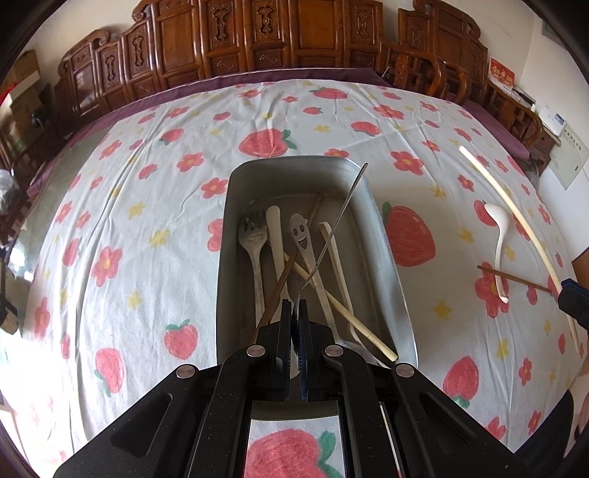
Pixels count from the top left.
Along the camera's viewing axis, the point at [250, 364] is 7.3 cm out.
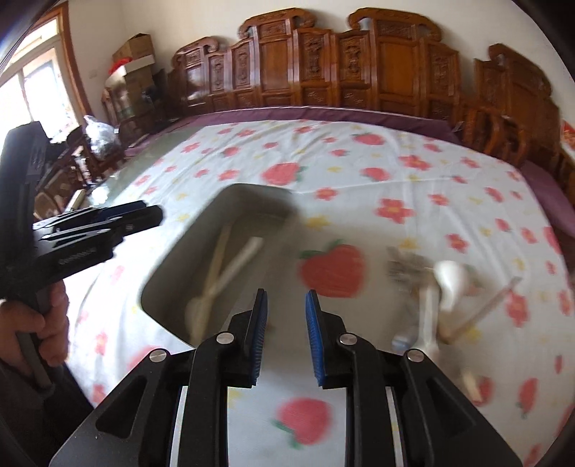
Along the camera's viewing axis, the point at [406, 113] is 89.1 cm out.
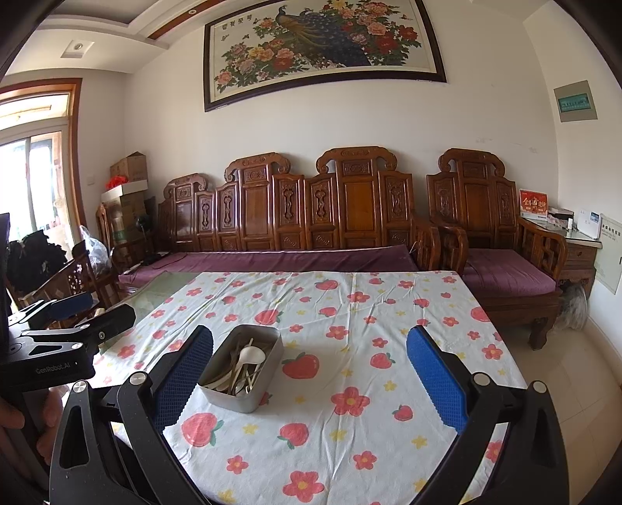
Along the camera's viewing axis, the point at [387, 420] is 32.3 cm out.
